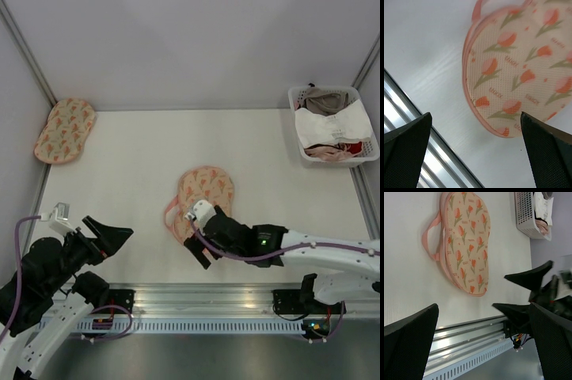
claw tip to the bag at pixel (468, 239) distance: 12.7 inches
